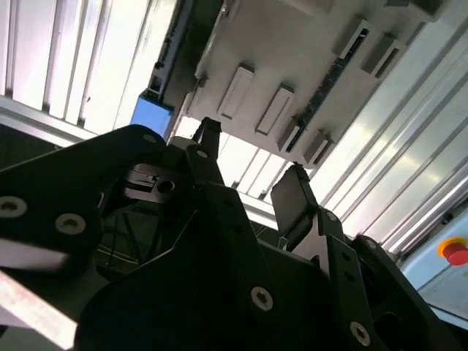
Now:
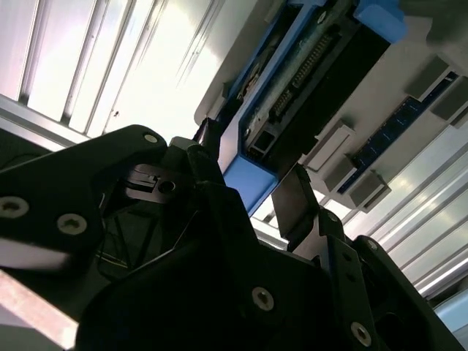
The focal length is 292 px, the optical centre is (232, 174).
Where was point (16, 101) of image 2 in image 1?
[3, 95]
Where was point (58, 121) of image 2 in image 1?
[40, 110]
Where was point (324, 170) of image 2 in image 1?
[274, 133]
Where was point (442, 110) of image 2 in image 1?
[370, 66]
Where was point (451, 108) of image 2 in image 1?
[374, 63]
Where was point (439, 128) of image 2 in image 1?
[374, 84]
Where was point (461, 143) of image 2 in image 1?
[399, 97]
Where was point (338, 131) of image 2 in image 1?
[279, 95]
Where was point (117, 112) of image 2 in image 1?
[89, 98]
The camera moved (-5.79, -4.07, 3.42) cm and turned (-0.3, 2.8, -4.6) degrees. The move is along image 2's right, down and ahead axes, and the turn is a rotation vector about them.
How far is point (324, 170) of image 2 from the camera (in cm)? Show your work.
Same point in image 1: (274, 133)
Lens distortion: small
With the camera's turn undone = (274, 133) rotated by (0.3, -2.8, 4.6) degrees = (263, 135)
Parallax in x = 263 − 324 = -61 px
Pixels from centre = 263 − 232 = 31 px
Depth = (focal length × move right − pixels from centre × move ahead) / parallax = (292 × (-5.79) − 31 × 3.42) / (-61) = (-1690.68 − 106.02) / (-61) = -1796.7 / (-61) = 29.5 cm
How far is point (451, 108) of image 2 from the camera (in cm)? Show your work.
Same point in image 1: (374, 63)
Lens distortion: small
With the camera's turn undone = (374, 63) rotated by (0.3, -2.8, 4.6) degrees = (365, 75)
Parallax in x = 365 − 451 = -86 px
Pixels from centre = 365 − 232 = 133 px
Depth = (focal length × move right − pixels from centre × move ahead) / parallax = (292 × (-5.79) − 133 × 3.42) / (-86) = (-1690.68 − 454.86) / (-86) = -2145.54 / (-86) = 24.9 cm
